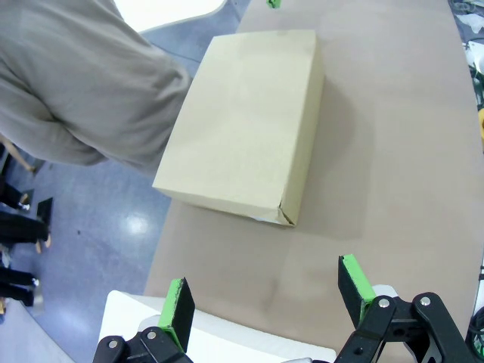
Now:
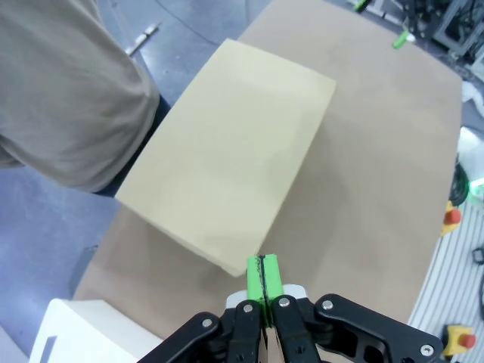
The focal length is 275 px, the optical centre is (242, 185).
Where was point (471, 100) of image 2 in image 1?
[482, 28]
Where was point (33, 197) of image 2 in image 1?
[106, 252]
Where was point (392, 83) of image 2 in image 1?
[379, 20]
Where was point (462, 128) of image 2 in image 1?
[469, 43]
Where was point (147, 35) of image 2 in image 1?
hidden
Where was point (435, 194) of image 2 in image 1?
[459, 99]
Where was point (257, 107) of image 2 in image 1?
[255, 69]
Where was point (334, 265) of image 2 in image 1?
[381, 192]
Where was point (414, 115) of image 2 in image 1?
[410, 38]
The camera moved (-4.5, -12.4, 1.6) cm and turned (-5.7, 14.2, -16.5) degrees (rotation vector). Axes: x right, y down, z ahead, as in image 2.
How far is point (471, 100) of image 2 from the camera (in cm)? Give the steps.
Same point in image 1: (482, 28)
Lens distortion: too large to triangulate
Depth ≈ 159.5 cm
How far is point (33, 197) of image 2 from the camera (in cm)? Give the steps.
Same point in image 1: (106, 252)
Lens distortion: too large to triangulate
Depth ≈ 152.2 cm
